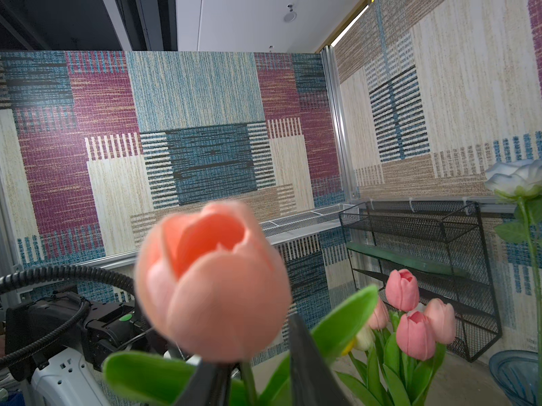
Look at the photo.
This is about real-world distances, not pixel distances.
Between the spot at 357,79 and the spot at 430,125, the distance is 29.1 centimetres.
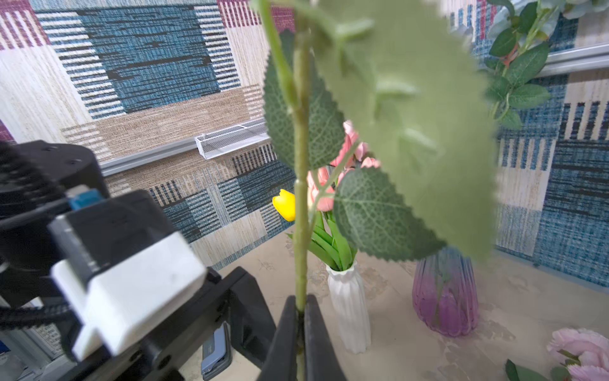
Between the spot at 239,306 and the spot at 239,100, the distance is 67.2 centimetres.
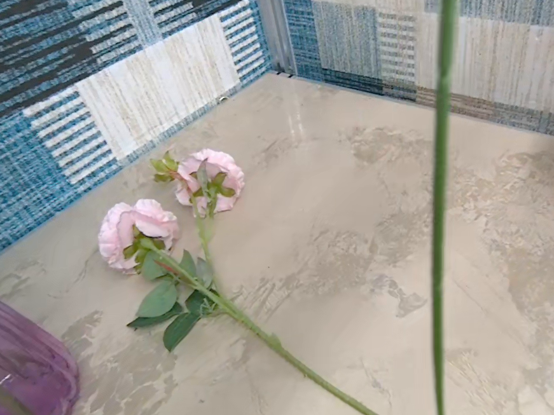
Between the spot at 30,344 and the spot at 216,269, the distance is 16.9 centimetres.
